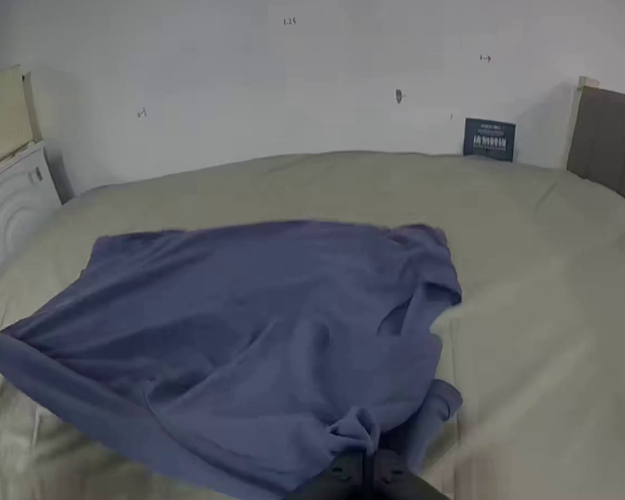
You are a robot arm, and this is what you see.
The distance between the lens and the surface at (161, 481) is 6.9 inches.
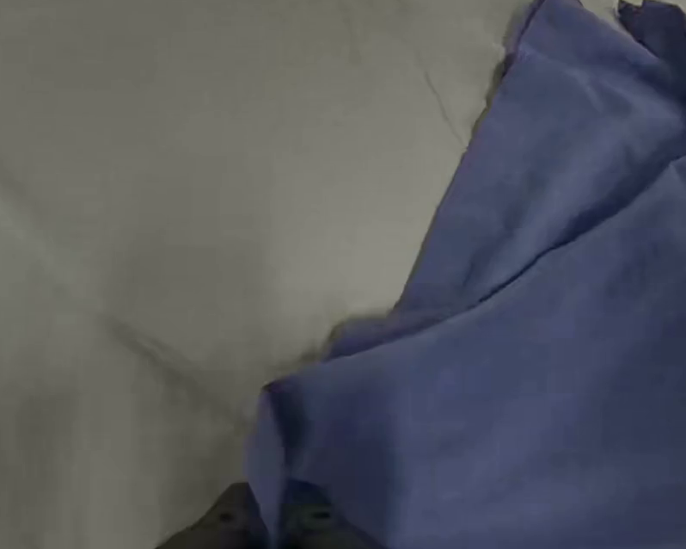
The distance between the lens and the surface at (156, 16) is 7.9 inches.
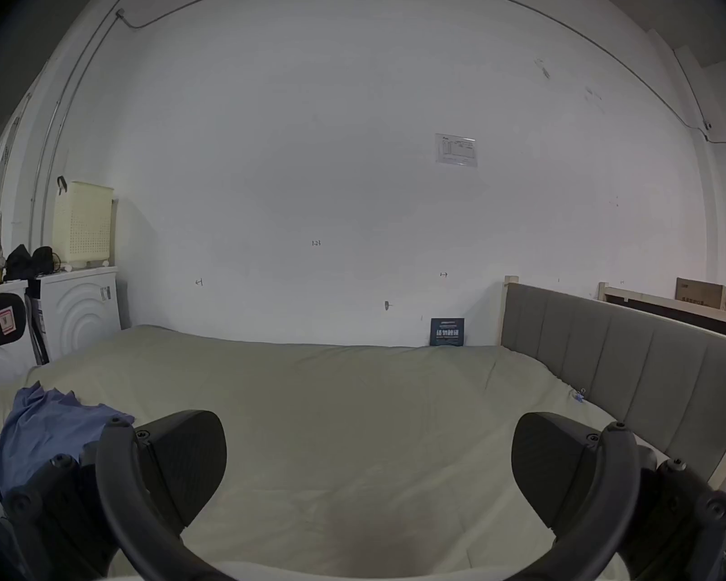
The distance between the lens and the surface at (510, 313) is 42.0 inches.
